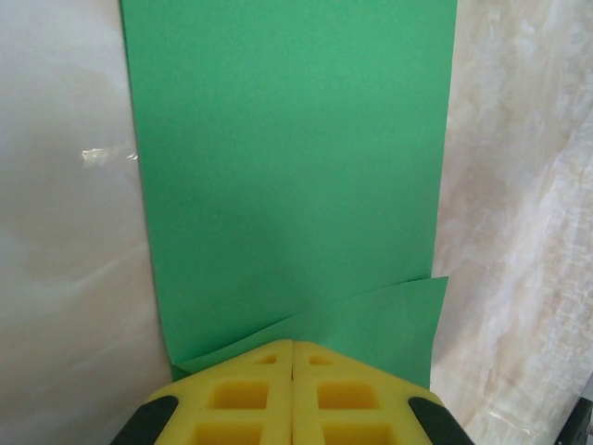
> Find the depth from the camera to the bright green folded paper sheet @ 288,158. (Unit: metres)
Roughly 0.084m.
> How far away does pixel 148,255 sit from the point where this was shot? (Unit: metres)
Looks like 0.068m.
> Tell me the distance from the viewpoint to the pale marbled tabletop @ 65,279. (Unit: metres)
That's 0.059m.
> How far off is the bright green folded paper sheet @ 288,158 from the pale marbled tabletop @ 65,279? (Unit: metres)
About 0.050m apart.
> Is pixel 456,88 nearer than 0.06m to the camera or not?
no
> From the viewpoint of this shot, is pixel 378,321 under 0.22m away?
yes
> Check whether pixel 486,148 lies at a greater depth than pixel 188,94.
yes
